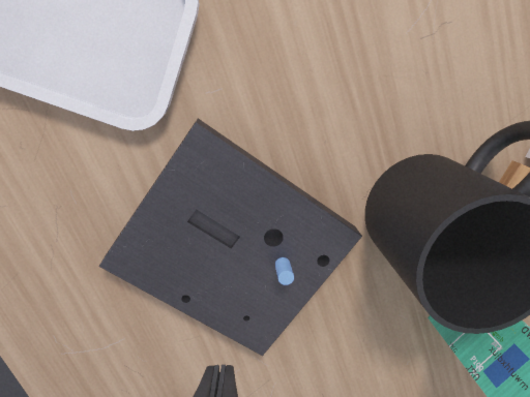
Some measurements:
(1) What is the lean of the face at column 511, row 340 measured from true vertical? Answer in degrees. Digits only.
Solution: 0
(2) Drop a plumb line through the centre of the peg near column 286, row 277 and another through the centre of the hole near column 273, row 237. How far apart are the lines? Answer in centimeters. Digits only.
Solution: 1.9
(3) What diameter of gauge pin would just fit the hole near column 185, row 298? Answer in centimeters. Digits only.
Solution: 0.6
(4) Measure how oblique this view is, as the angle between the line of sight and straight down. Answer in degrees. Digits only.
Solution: 19
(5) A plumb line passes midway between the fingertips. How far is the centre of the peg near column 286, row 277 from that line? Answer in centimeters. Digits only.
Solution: 4.0
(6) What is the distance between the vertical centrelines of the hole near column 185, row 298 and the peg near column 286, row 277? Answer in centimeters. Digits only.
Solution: 6.4
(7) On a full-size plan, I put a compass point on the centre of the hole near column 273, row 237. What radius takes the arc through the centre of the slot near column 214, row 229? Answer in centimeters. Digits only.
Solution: 3.6
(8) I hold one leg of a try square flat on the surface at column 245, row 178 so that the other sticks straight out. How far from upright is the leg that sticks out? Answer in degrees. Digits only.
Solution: 0
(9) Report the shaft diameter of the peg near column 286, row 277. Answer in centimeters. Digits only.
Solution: 0.9
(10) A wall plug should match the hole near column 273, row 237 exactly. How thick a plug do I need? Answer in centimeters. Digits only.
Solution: 1.2
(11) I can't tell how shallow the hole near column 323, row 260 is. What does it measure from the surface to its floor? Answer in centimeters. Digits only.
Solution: 1.1
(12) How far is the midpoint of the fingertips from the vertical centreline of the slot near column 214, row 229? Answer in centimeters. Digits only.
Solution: 0.8
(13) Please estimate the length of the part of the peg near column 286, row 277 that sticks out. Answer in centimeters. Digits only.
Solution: 1.7
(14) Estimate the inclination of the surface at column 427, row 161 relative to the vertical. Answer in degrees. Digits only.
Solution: 0
